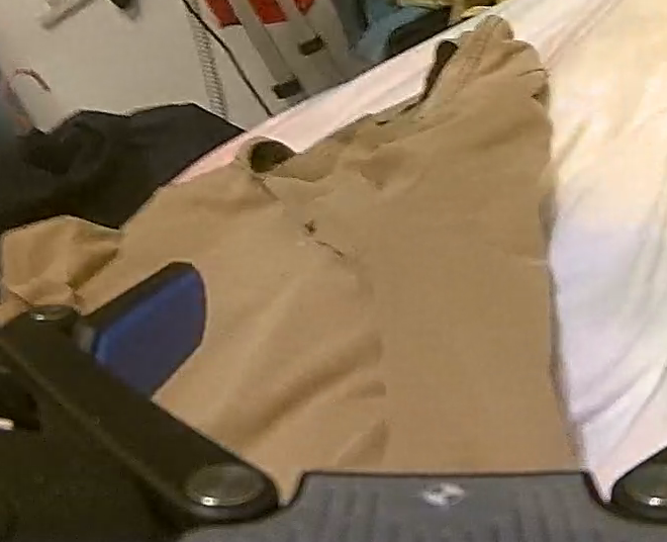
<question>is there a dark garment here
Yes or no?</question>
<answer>Yes</answer>
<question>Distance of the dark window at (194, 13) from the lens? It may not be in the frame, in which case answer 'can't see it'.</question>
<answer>can't see it</answer>
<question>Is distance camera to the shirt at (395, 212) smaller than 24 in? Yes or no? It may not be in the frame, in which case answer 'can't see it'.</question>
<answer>Yes</answer>
